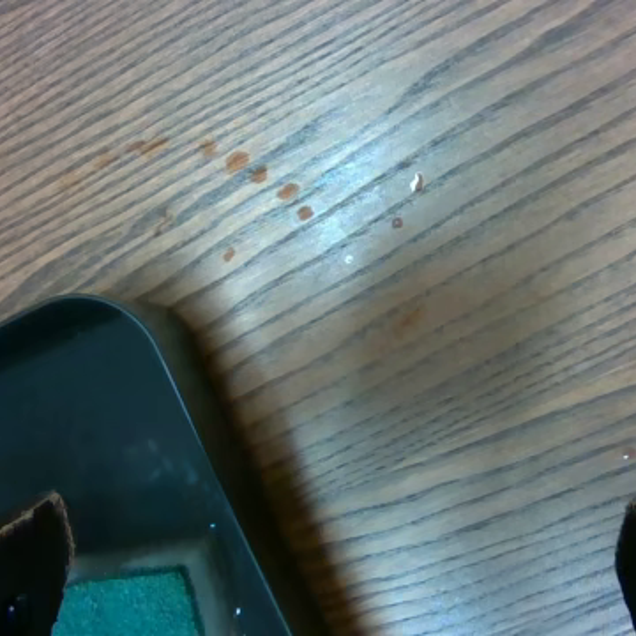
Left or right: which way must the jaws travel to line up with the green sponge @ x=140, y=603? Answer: Left
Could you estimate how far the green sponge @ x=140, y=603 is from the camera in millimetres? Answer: 184 millimeters
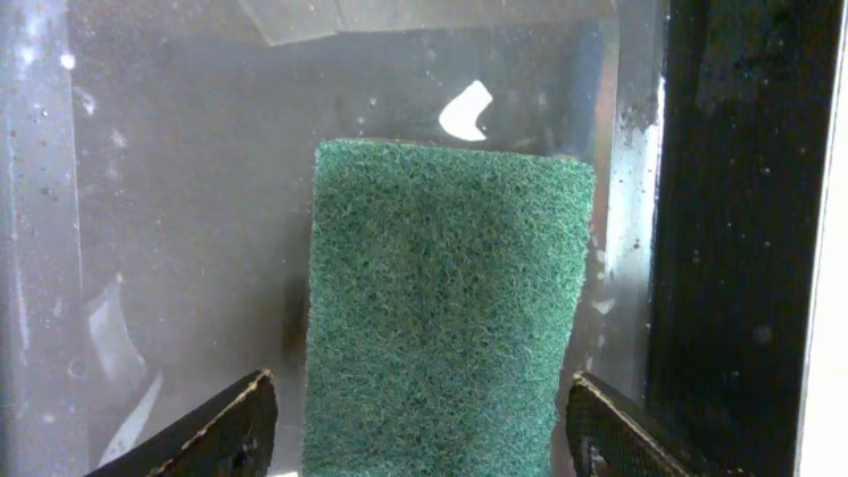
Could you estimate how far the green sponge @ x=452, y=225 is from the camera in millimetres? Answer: 84 millimeters
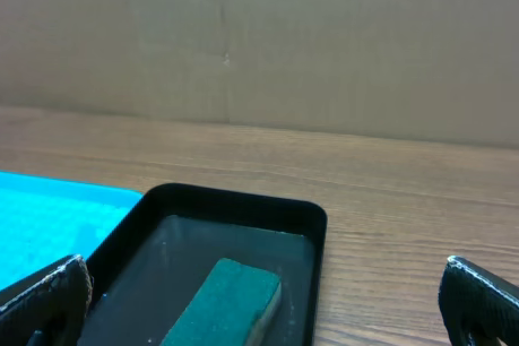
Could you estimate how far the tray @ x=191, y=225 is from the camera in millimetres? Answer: 392 millimeters
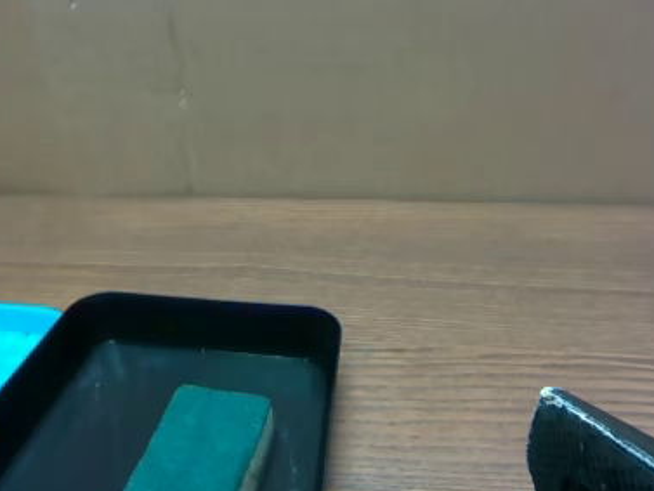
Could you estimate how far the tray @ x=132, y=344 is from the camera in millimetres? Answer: 403 millimeters
